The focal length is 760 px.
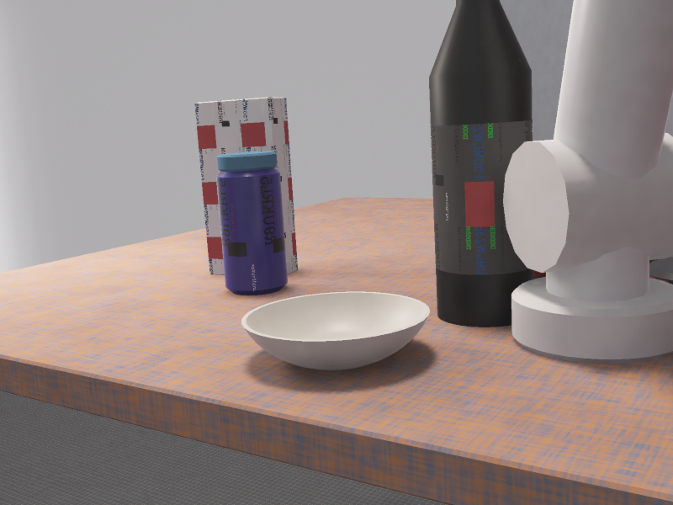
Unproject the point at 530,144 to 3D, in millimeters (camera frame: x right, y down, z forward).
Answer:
(125, -70, 491)

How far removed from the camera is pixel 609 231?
1.528 ft

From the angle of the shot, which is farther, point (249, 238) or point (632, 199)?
point (249, 238)

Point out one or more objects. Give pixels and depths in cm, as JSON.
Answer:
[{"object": "bowl", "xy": [336, 324], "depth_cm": 56.0}, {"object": "jar", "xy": [251, 223], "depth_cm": 69.7}]

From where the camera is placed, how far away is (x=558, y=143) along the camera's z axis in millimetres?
478

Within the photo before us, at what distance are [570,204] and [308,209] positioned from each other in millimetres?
931

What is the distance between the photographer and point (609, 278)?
482mm

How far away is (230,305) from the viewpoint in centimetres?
68.3

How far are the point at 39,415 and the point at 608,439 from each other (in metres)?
2.681

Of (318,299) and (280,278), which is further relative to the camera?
(280,278)

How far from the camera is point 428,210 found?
1.254m

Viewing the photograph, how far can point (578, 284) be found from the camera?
48.9 centimetres

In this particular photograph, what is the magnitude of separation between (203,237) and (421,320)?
67.0 cm

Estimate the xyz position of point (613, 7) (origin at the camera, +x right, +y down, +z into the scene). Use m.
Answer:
(0.156, -0.138, 0.426)

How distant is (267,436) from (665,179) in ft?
0.945

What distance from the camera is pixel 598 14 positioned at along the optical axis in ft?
1.421

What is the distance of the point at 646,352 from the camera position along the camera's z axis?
467 mm
